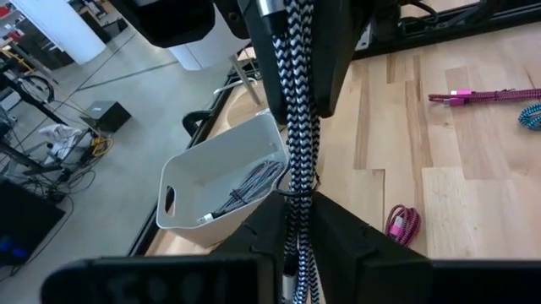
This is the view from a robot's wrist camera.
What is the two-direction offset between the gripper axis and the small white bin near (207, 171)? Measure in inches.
Move 4.9 in left and 5.2 in down.
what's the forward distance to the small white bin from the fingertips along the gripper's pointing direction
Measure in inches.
Looks like 13.2 in.
